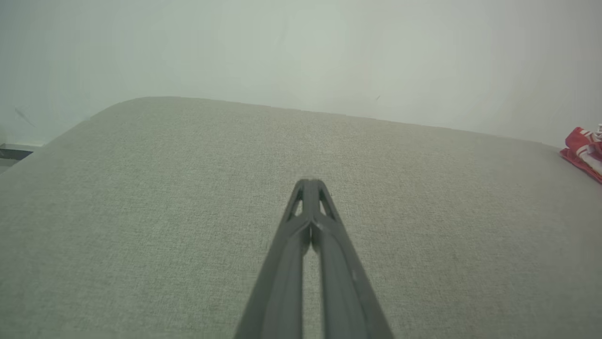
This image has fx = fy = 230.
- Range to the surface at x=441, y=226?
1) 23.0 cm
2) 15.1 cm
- 1
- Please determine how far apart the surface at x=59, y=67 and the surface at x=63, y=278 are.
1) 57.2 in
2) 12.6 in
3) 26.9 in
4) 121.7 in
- 3
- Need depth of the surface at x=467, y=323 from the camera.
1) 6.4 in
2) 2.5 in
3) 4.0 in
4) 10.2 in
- 1
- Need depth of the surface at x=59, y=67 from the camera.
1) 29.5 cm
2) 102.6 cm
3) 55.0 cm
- 3
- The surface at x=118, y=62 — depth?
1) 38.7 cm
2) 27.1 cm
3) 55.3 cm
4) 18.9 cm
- 3
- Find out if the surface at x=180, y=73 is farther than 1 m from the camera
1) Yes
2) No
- 2
